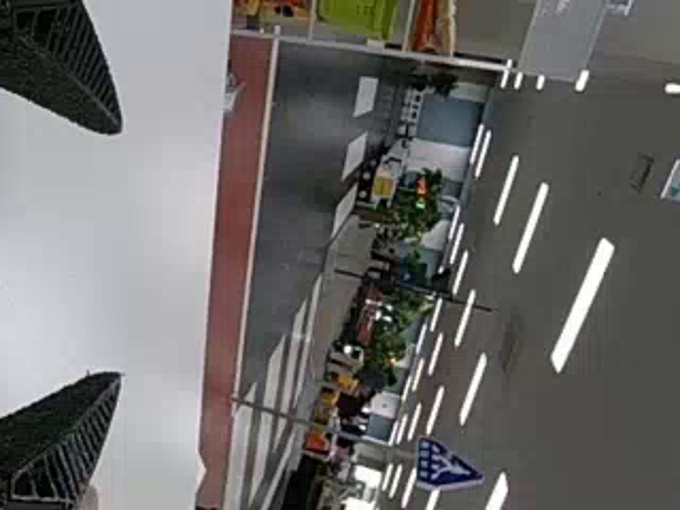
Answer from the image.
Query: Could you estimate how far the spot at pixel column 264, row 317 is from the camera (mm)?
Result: 4217 mm.
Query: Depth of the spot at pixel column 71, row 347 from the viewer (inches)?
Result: 13.5 in.
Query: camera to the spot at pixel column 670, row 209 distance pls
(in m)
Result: 3.253 m.
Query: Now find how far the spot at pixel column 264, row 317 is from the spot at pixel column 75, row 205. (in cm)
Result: 398.6 cm.
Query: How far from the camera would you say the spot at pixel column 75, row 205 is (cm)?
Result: 31.2 cm.
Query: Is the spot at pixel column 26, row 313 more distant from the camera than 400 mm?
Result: No.
